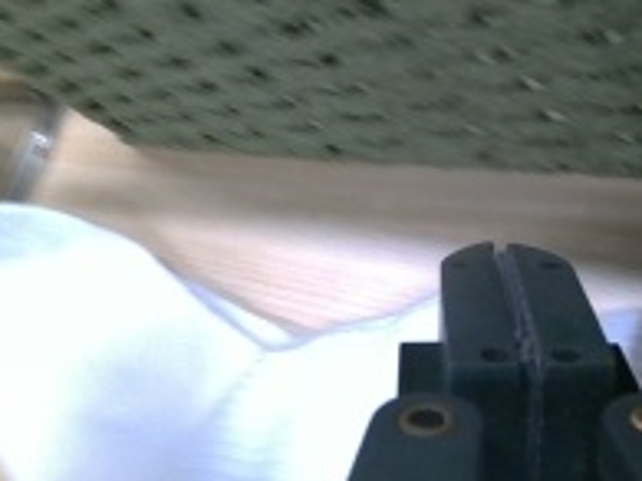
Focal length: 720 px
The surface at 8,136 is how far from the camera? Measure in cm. 36.5
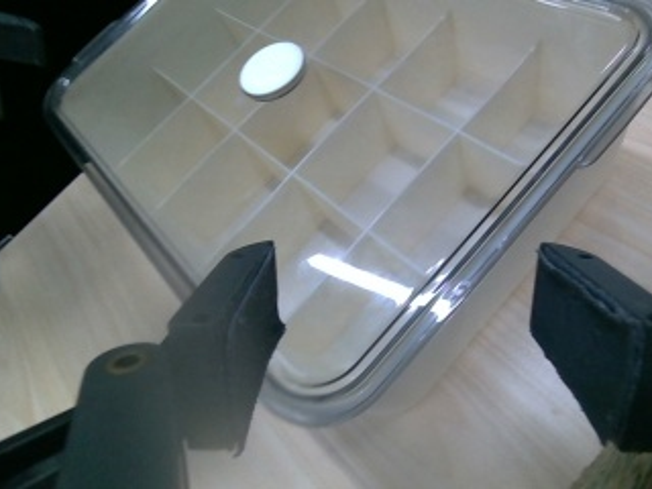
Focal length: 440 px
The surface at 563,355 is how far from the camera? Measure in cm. 8.5
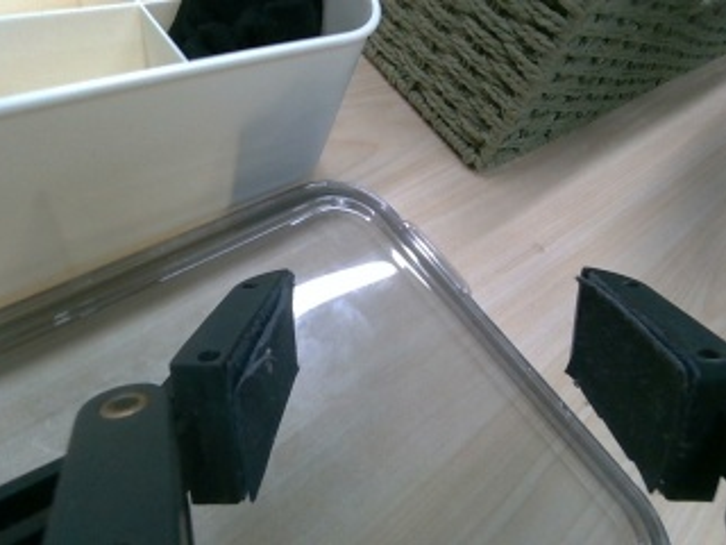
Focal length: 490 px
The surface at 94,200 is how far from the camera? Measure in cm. 14.4
